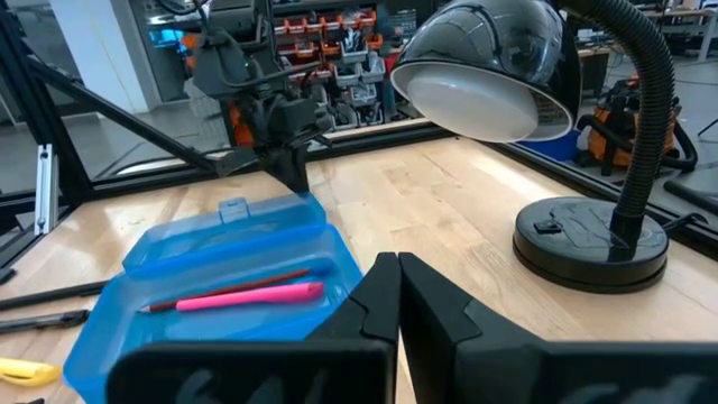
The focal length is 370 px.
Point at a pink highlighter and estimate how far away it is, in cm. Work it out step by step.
Pixel: (300, 292)
Edge pixels: (176, 305), (323, 290)
Size in pixels = sqrt((323 - 176)**2 + (305 - 290)**2) = 148 px
Actual size ~ 13.9 cm
Depth = focal length * actual size / size in pixels = 370 * 13.9 / 148 = 34.8 cm
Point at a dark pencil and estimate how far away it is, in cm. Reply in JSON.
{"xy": [163, 306], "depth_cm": 34.4}
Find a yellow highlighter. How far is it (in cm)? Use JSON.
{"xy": [26, 374], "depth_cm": 28.6}
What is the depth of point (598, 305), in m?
0.292
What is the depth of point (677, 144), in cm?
230.7
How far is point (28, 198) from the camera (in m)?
0.641
